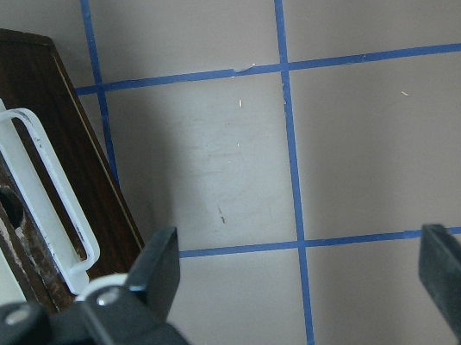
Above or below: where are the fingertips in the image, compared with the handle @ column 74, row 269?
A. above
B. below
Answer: A
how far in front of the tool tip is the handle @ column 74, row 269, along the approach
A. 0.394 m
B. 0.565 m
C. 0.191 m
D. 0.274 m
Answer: C
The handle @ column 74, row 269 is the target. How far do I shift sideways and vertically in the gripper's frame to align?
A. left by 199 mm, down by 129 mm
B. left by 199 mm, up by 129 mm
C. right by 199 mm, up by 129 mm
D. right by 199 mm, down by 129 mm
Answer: A
